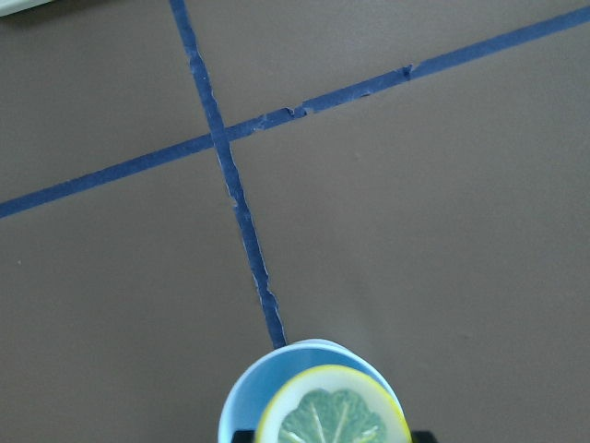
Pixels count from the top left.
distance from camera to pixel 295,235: 267 mm.
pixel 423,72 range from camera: 272 mm.
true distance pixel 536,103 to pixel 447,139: 59 mm.
